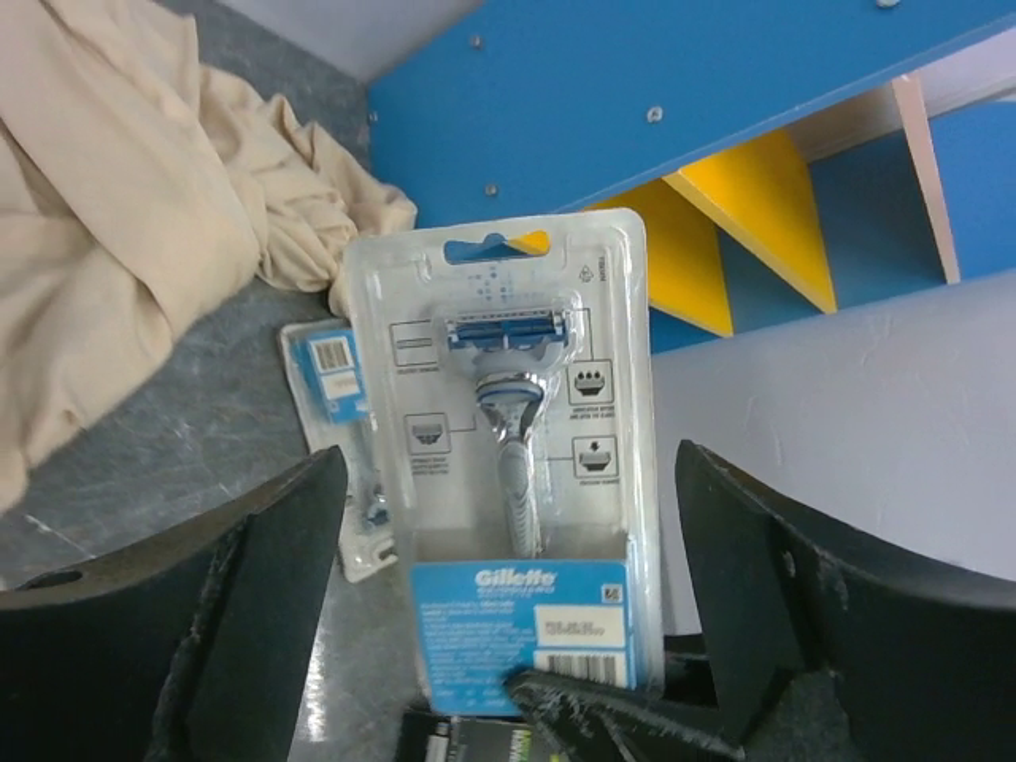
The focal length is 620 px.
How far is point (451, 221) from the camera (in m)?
0.492
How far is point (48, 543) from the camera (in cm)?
32.2
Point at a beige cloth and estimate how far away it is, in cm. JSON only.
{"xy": [156, 186], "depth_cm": 35.3}
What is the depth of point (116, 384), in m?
0.334
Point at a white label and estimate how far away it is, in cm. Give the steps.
Pixel: (562, 626)
Opposite edges: (537, 626), (624, 626)
Apparent size = 624 − 537 = 87 px
Actual size ≈ 3.2 cm
Distance = focal length × actual size ÷ apparent size = 620 × 3.2 ÷ 87 = 22.8 cm
